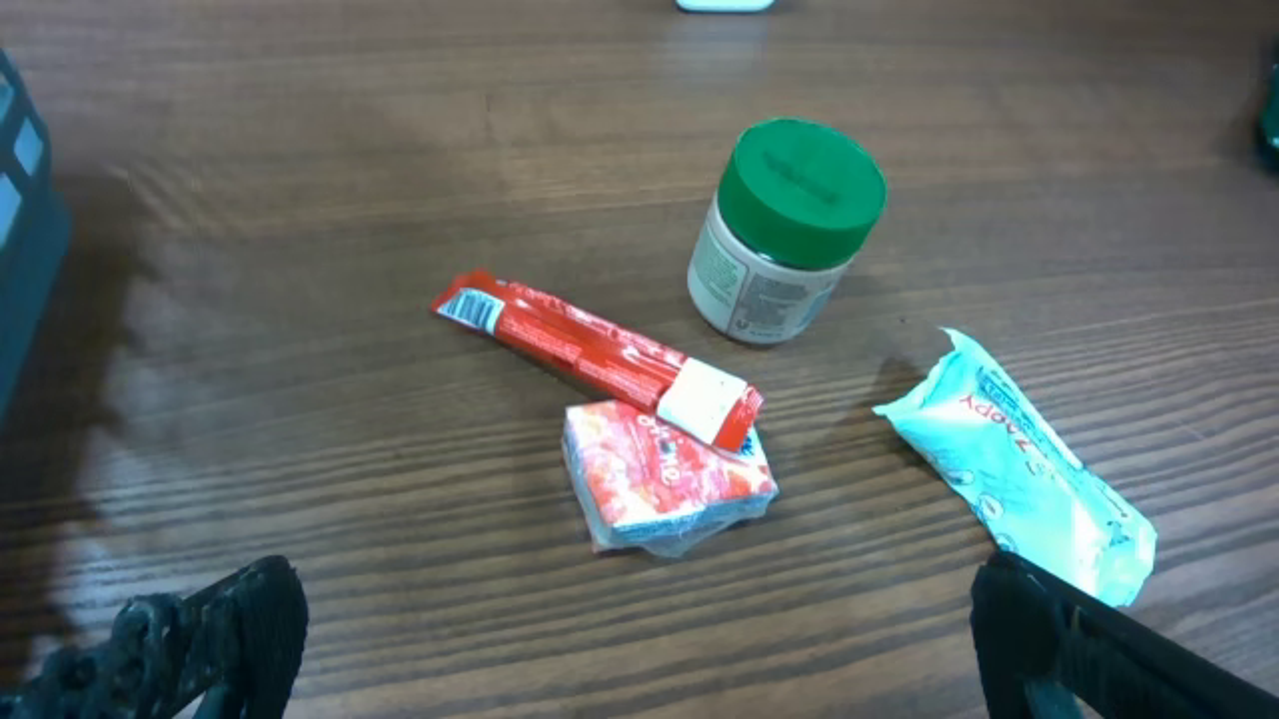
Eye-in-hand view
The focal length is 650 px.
Query: A vertical partition drawn in the image halfway between the green-lidded jar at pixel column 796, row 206 and the pale teal pouch splits the picture in two. Which part holds the green-lidded jar: right or left? Return JSON.
Result: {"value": "left"}
Query: Was the camera aimed too far right to have the pale teal pouch centred? Return JSON.
Result: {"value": "no"}
